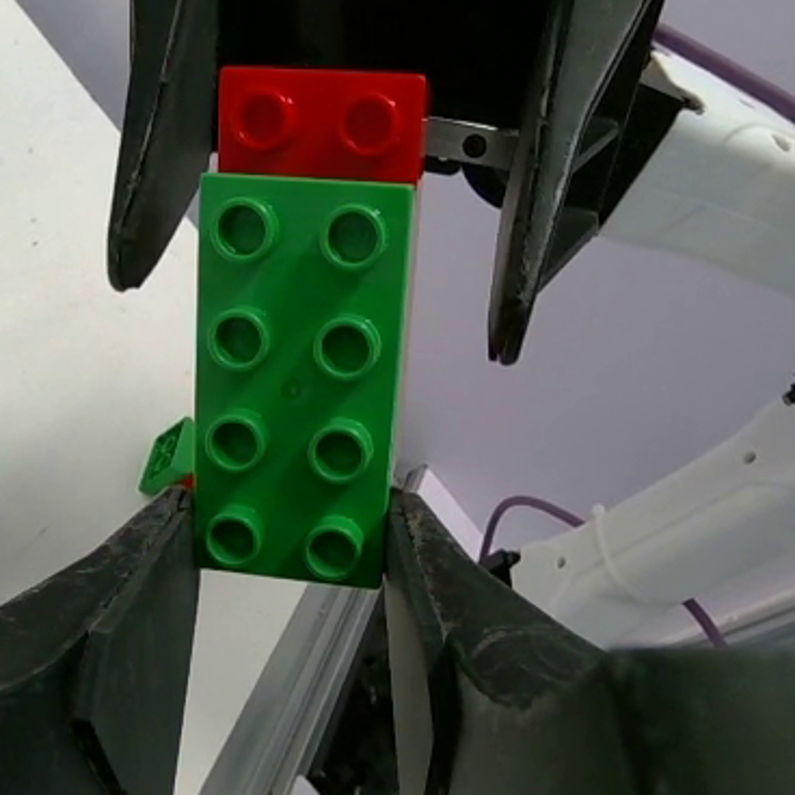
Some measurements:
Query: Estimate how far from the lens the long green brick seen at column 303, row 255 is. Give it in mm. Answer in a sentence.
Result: The range from the camera to the long green brick seen at column 303, row 255 is 126mm.
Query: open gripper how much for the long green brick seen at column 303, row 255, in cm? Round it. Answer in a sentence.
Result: The long green brick seen at column 303, row 255 measures 3cm across.
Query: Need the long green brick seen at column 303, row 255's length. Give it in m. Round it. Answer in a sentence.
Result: A ruler laid along the long green brick seen at column 303, row 255 would read about 0.06m.
